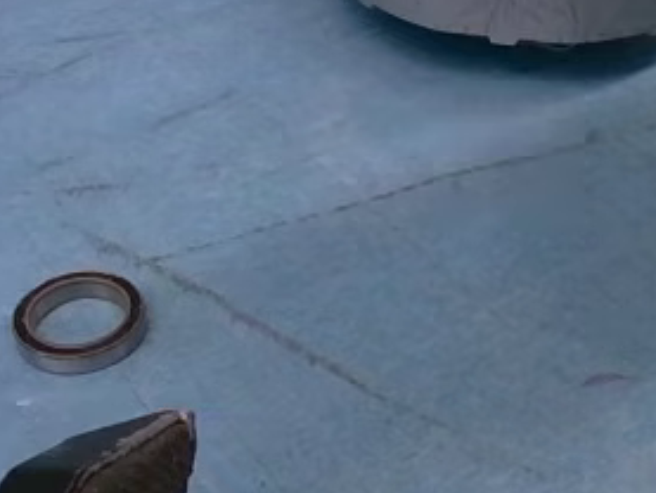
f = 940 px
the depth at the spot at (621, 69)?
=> 21.2cm
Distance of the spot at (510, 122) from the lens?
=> 19.8cm
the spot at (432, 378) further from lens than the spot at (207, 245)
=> nope
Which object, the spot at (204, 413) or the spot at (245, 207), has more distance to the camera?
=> the spot at (245, 207)
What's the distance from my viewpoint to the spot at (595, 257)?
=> 16.4cm
